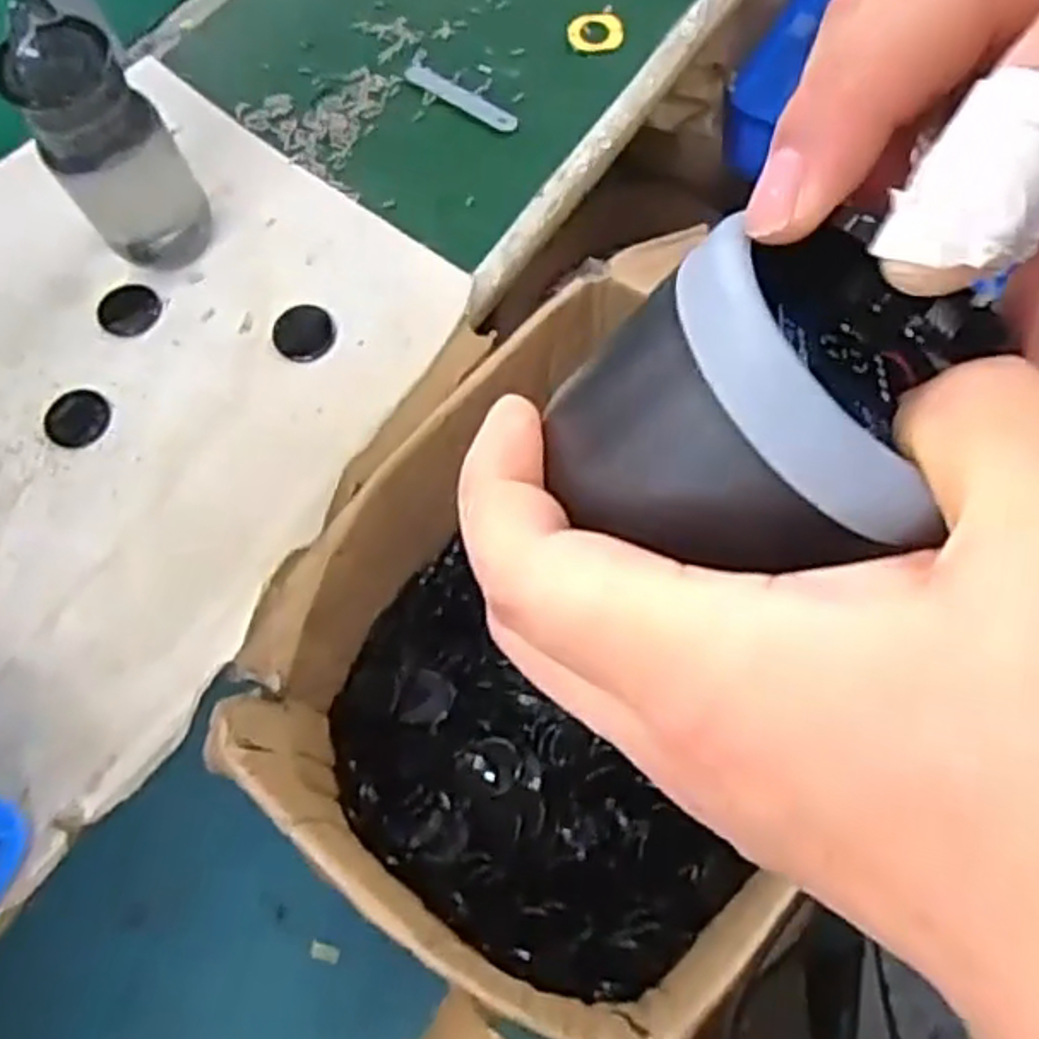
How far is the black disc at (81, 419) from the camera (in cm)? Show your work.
Endpoints: (43, 419), (111, 419)
True size ≈ 4.1 cm
Apparent size = 111 - 43 = 68 px
Focal length ≈ 1000 px
Depth = focal length * true size / apparent size = 1000 * 4.1 / 68 = 60.3 cm
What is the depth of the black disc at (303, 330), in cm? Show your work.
Endpoints: (271, 333), (336, 333)
True size ≈ 4.0 cm
Apparent size = 336 - 271 = 65 px
Depth = focal length * true size / apparent size = 1000 * 4.0 / 65 = 61.5 cm
